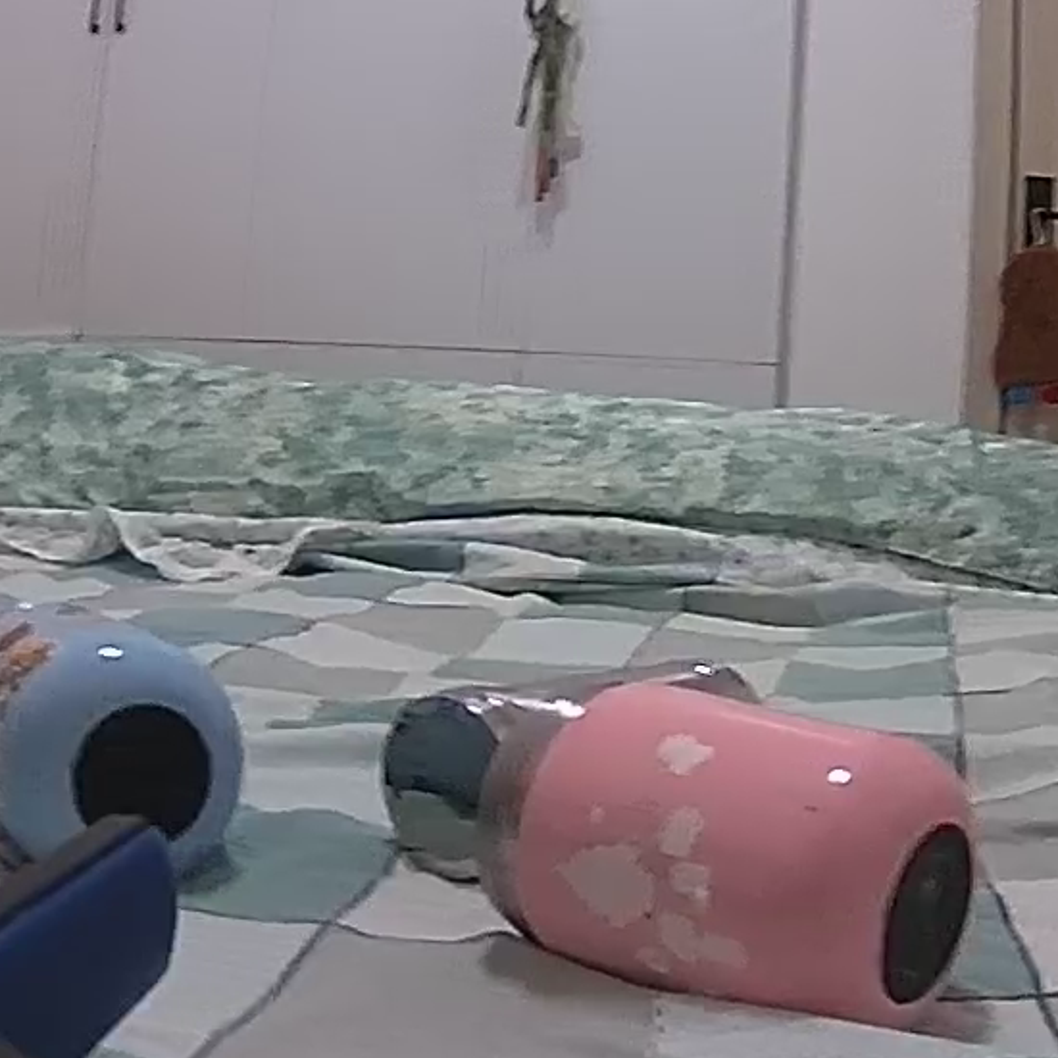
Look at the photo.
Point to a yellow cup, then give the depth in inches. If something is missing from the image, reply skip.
skip

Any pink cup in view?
yes

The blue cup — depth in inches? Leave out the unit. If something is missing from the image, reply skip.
15.5

